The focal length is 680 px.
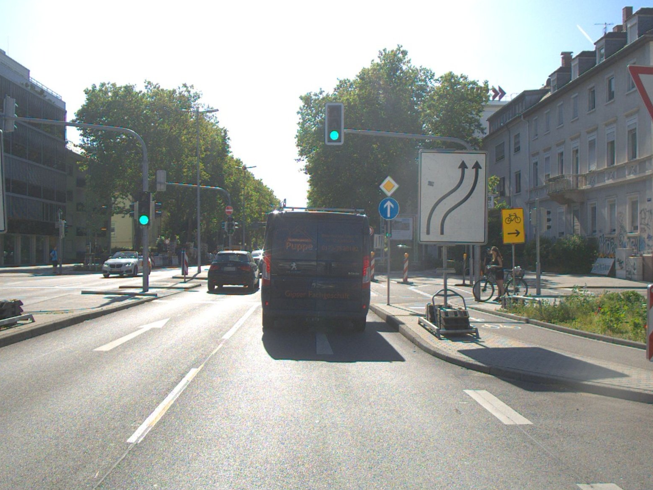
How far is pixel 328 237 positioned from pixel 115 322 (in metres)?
4.83

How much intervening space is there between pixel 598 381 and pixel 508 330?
594 cm

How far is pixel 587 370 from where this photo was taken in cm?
803

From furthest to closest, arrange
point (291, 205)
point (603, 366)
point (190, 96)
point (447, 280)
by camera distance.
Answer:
point (190, 96) > point (447, 280) > point (291, 205) > point (603, 366)

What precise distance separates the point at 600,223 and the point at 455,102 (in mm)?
25724

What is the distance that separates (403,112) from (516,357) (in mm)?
56843

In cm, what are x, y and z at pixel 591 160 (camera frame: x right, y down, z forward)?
(1610, -488, 4172)

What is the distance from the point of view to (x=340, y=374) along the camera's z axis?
8.14 m

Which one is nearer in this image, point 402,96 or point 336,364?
point 336,364

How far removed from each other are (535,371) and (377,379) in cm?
190

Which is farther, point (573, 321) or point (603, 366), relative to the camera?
point (573, 321)

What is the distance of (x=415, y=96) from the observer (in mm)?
66453

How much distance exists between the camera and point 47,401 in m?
6.56

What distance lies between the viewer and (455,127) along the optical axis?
64.6m

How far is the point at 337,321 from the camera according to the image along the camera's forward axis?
1286 cm

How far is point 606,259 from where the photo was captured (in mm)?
39122

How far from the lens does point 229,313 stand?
1623 centimetres

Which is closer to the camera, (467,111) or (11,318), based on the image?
(11,318)

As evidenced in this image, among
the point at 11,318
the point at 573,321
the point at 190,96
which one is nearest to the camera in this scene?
the point at 11,318

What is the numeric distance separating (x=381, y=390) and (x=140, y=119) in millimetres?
64968

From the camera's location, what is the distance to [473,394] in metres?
7.07

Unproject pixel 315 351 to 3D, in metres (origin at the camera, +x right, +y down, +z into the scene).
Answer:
(-0.17, 1.51, 10.22)

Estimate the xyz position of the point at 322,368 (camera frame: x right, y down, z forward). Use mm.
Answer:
(-46, 1477, 8564)
